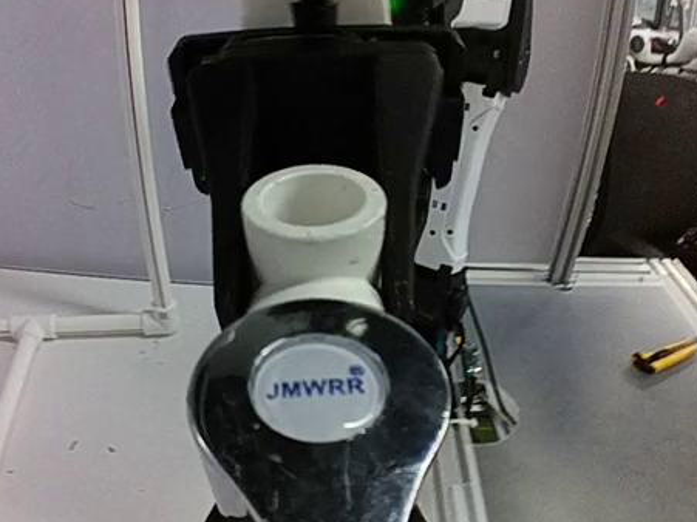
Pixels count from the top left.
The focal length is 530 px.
### From the camera's point of view, is pixel column 526, row 396 or pixel column 351, row 468 farther away?
Pixel column 526, row 396

### From the camera's point of view, is pixel column 552, row 79 or pixel column 642, row 152 farther away?
Pixel column 642, row 152

### From the camera's point of view, is pixel column 98, row 22 or pixel column 149, row 499 farther away?
Pixel column 98, row 22

